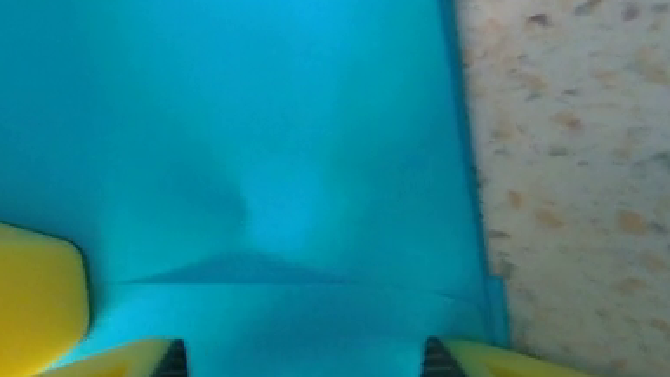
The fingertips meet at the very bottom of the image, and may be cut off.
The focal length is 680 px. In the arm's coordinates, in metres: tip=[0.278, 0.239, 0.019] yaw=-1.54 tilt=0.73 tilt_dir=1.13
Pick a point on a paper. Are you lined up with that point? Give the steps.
Paper: at (165, 52)
Spot straight below the gripper: (334, 354)
Gap right in the picture ≈ -0.032 m
Gap up in the picture ≈ 0.042 m
Picture right, in the arm's axes = (cos(yaw), sin(yaw)) = (cos(-1.54), sin(-1.54)) = (0.031, -1.000)
Picture up, in the arm's axes = (-sin(yaw), cos(yaw)) = (1.000, 0.031)
Move = gap right × picture right + gap up × picture up = -0.032 × (0.031, -1.000) + 0.042 × (1.000, 0.031) = (0.041, 0.033) m
New position = tip + move = (0.278, 0.239) + (0.041, 0.033) = (0.319, 0.272) m
Length of the move = √(0.041² + 0.033²) = 0.053 m
Lined up (within 0.02 m)? 0.053 ≥ 0.02, so no
